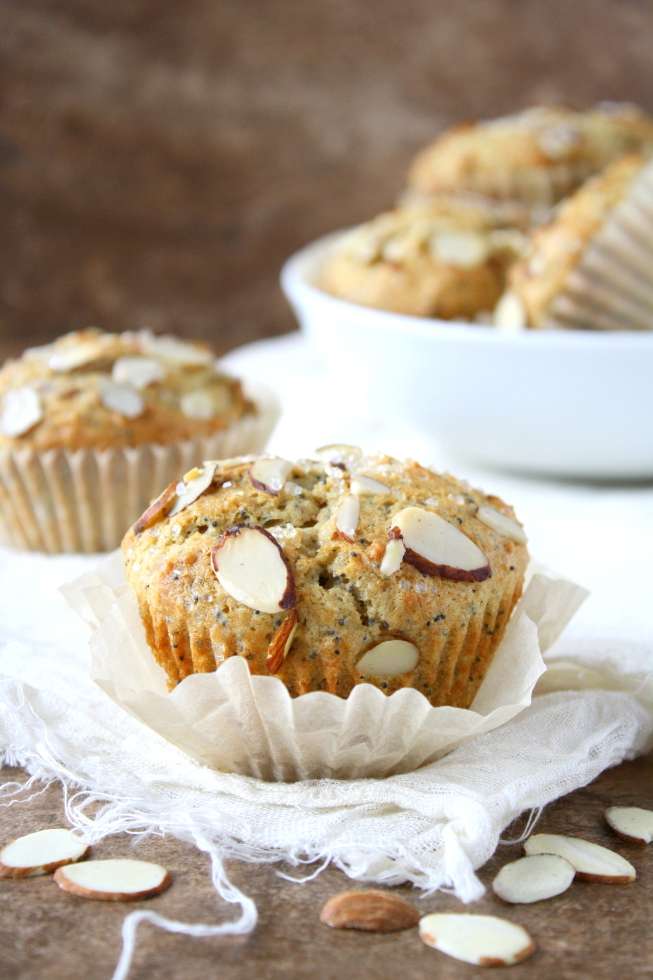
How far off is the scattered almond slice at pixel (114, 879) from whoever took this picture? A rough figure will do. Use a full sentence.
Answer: The scattered almond slice at pixel (114, 879) lies at roughly 265mm from the camera.
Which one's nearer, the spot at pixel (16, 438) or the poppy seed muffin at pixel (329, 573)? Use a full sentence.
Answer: Of the spot at pixel (16, 438) and the poppy seed muffin at pixel (329, 573), the lower depth value goes to the poppy seed muffin at pixel (329, 573).
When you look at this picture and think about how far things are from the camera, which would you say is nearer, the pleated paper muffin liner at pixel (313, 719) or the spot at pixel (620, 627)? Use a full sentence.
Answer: The pleated paper muffin liner at pixel (313, 719) and the spot at pixel (620, 627) differ in depth, and the closer of them is the pleated paper muffin liner at pixel (313, 719).
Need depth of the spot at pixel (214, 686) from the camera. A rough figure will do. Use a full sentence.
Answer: From the viewpoint of this photo, the spot at pixel (214, 686) is 279mm away.
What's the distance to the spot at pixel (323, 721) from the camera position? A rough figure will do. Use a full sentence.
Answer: The spot at pixel (323, 721) is at a depth of 280mm.
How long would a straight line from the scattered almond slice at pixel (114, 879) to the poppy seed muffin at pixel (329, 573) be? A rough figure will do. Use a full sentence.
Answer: The estimated distance from the poppy seed muffin at pixel (329, 573) to the scattered almond slice at pixel (114, 879) is 66mm.
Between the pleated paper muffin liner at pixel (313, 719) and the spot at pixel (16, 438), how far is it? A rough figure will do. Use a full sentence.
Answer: From the spot at pixel (16, 438) to the pleated paper muffin liner at pixel (313, 719) it is 143mm.
